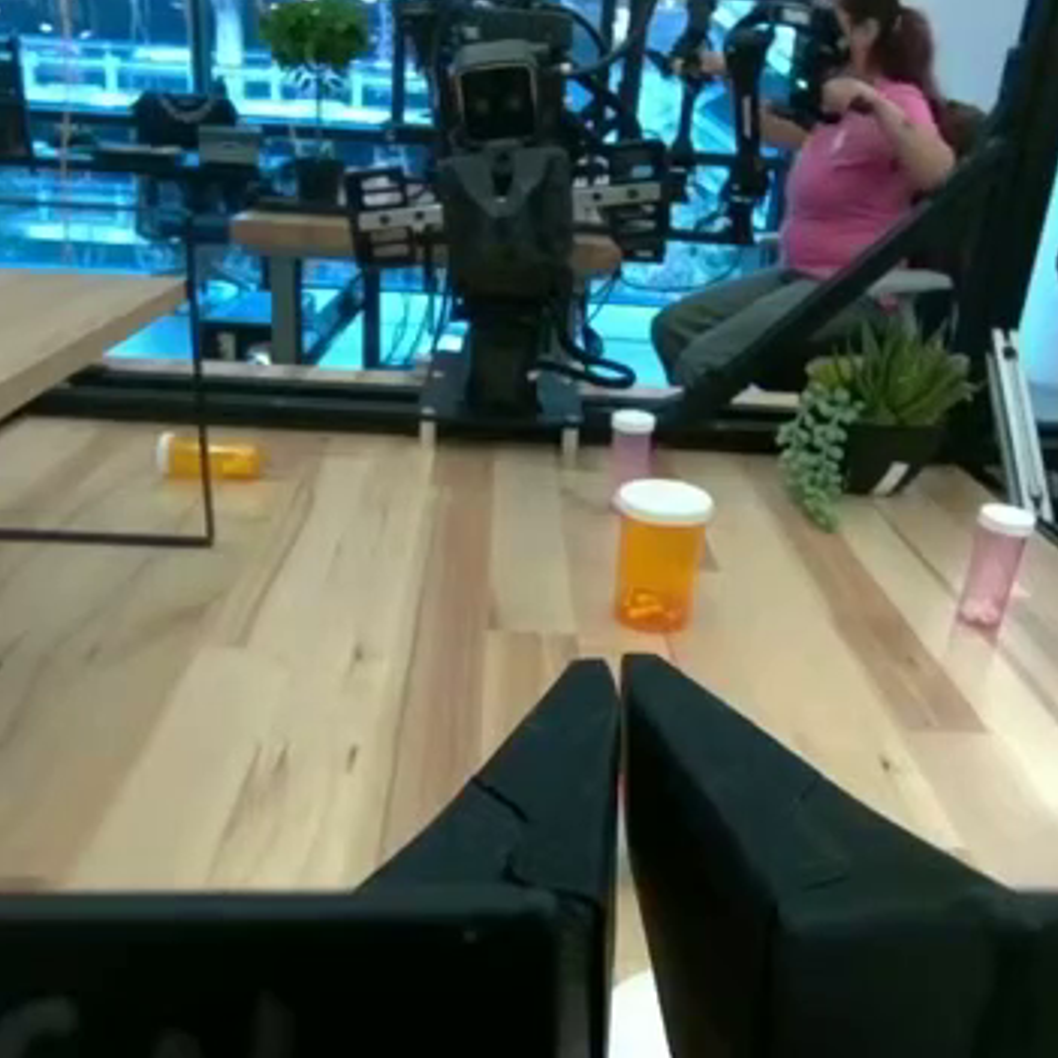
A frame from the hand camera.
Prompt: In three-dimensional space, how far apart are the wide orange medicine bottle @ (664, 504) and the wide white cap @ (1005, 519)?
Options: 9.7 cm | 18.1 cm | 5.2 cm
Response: 18.1 cm

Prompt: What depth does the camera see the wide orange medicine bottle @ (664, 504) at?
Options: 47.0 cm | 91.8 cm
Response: 47.0 cm

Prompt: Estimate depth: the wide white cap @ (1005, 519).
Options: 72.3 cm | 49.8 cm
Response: 49.8 cm

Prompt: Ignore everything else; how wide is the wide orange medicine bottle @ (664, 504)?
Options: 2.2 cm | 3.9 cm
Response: 3.9 cm

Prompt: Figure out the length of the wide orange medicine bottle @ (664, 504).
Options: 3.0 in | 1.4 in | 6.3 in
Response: 3.0 in

